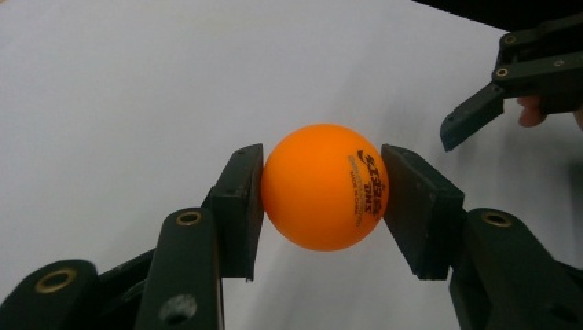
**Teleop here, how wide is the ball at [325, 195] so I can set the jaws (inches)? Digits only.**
1.5

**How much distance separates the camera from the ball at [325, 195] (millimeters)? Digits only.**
78

